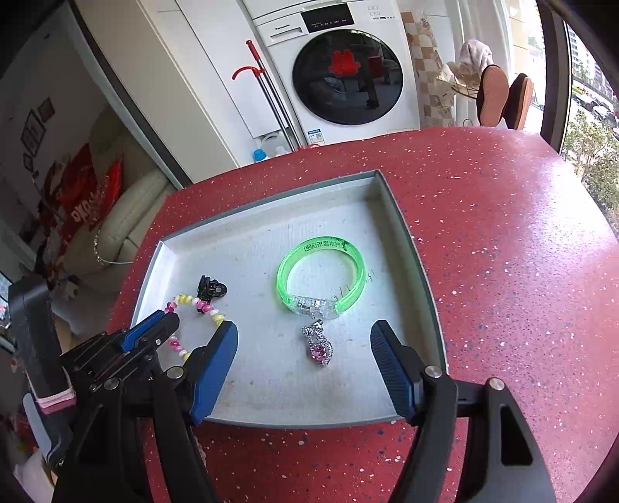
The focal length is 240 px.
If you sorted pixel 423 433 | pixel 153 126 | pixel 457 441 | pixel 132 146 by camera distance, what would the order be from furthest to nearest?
pixel 132 146 > pixel 153 126 > pixel 457 441 > pixel 423 433

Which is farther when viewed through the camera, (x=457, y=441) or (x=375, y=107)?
(x=375, y=107)

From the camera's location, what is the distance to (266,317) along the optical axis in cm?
20.4

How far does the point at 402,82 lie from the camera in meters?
0.776

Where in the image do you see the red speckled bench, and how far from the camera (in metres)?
(503, 239), 0.166 metres

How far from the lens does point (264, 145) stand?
3.818 feet

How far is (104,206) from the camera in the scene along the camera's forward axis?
0.965 meters

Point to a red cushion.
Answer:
[87, 204]

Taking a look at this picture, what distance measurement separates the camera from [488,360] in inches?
4.88

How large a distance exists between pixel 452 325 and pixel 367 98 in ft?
3.610

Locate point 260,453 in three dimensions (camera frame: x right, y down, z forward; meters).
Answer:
(-0.033, 0.148, 0.140)

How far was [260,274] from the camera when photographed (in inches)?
9.14

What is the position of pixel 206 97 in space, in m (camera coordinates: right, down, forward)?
(-0.390, -0.672, 0.730)

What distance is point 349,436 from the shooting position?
0.132 m

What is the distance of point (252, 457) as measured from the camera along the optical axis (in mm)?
139

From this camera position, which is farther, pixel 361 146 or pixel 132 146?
pixel 132 146

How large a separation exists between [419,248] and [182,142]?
1017 mm

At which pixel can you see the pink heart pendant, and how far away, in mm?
[319, 346], 165 mm

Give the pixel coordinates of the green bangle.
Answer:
(320, 272)

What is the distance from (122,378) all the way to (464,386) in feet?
0.634

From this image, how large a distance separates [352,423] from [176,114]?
1.051 m
